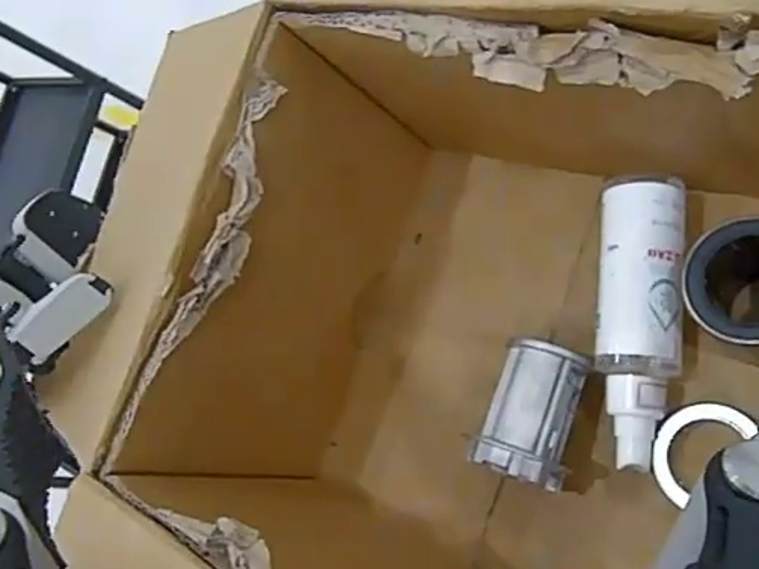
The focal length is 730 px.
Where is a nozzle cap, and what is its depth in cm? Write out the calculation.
Location: (636, 420)
Endpoints: (636, 373), (636, 470)
Size in pixels = 470 - 373 = 97 px
Physical size ≈ 4.4 cm
Distance from the camera = focal length · physical size / size in pixels = 730 · 4.4 / 97 = 33.1 cm
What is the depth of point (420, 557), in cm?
35.6
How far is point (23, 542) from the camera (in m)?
0.080
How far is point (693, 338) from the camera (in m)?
0.349
